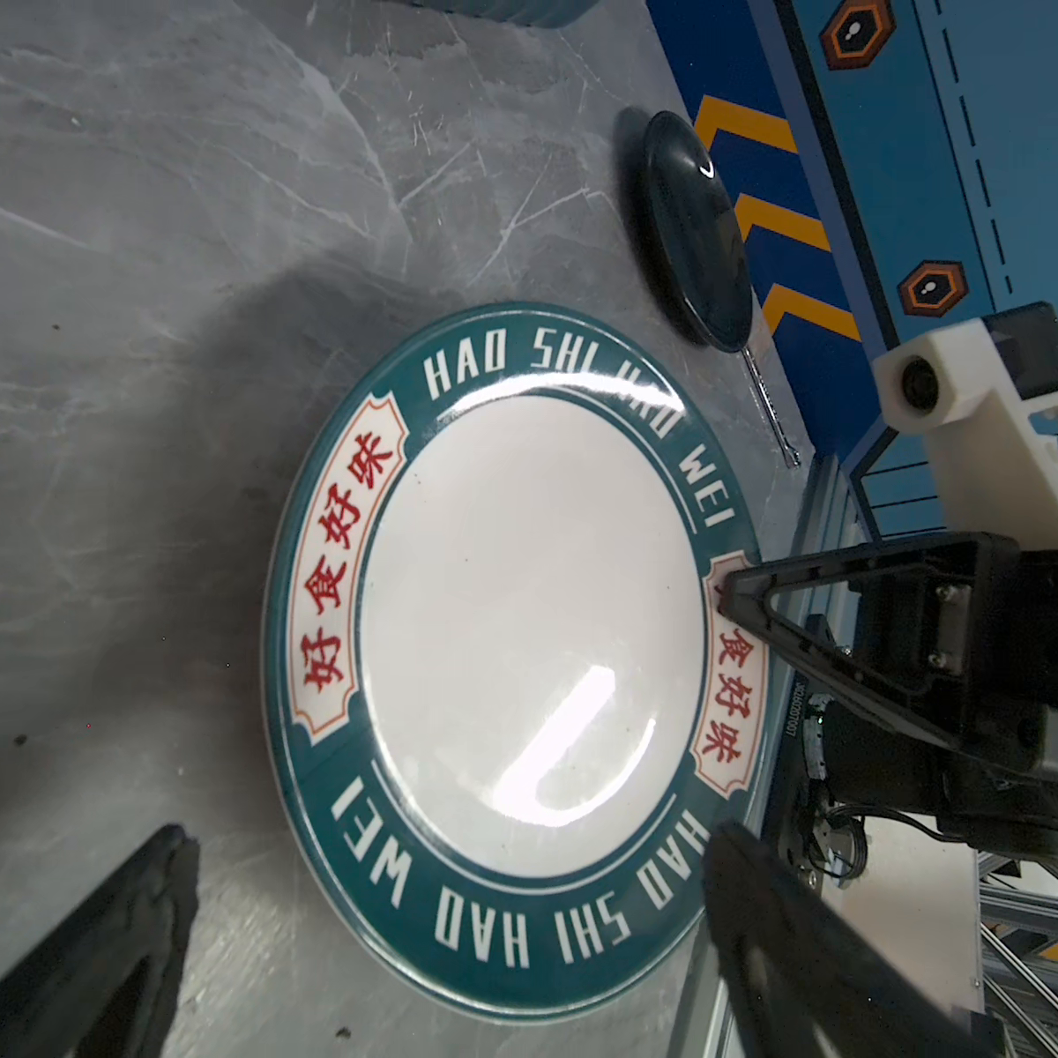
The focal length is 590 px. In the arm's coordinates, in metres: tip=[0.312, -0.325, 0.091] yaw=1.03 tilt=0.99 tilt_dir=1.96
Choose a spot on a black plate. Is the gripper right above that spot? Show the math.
Black plate: at (688, 204)
Where the gripper would land: (317, 824)
Offset right in the image ≈ 0.279 m
Offset up in the image ≈ 0.324 m
Image right, in the arm's axes = (cos(yaw), sin(yaw)) = (cos(1.03), sin(1.03)) = (0.515, 0.857)
Image up, in the arm's axes = (-sin(yaw), cos(yaw)) = (-0.857, 0.515)
Move = offset right * image right + offset up * image up = 0.279 * (0.515, 0.857) + 0.324 * (-0.857, 0.515) = (-0.134, 0.406) m
New position = tip + move = (0.312, -0.325) + (-0.134, 0.406) = (0.178, 0.081) m
Distance to move = sqrt((-0.134)^2 + 0.406^2) = 0.428 m
Lined up (within 0.02 m)? 0.428 >= 0.02, so no
